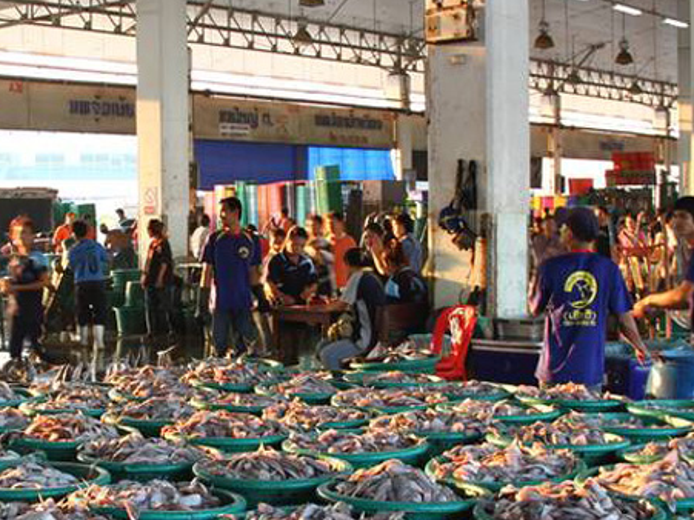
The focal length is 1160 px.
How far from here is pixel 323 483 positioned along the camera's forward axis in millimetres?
4209

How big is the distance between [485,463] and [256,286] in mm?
10148

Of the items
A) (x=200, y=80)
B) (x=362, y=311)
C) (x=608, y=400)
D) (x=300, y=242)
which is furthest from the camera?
(x=200, y=80)

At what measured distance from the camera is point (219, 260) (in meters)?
12.9

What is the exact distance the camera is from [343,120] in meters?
31.2

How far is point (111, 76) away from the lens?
29.0 meters

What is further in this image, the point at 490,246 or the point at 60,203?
the point at 60,203

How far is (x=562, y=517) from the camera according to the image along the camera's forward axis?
12.2 ft

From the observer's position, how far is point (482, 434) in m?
5.29

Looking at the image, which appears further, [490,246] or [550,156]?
[550,156]

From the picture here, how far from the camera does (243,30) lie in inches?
1018

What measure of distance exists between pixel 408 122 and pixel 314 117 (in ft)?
10.9

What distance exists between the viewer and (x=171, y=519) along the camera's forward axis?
378cm

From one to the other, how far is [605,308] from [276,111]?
76.2 feet

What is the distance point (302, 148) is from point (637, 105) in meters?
20.7

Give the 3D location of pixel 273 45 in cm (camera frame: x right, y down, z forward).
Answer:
(-172, -492, 2682)

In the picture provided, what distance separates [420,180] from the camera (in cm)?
3437

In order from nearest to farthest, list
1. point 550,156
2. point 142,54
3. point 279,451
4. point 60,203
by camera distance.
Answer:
point 279,451
point 142,54
point 60,203
point 550,156

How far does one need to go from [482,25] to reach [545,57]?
81.8 ft

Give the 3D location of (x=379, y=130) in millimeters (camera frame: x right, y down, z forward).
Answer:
(858, -3565, 32301)

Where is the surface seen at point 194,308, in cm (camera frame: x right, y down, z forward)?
(-237, 75, 1789)

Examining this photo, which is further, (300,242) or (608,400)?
(300,242)

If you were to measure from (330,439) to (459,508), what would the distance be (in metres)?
1.14
